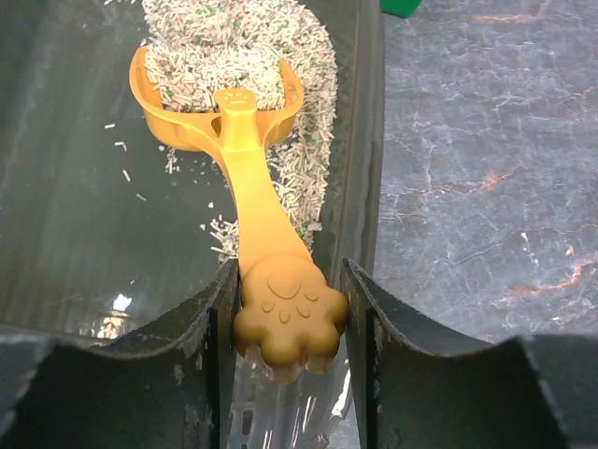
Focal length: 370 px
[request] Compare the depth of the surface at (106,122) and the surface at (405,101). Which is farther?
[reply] surface at (405,101)
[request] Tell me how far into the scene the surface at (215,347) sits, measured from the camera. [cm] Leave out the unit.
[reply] 9.5
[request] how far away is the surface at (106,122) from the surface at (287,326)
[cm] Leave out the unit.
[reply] 23.3
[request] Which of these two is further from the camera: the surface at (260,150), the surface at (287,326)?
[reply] surface at (260,150)
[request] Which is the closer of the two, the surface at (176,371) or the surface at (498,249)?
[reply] surface at (176,371)
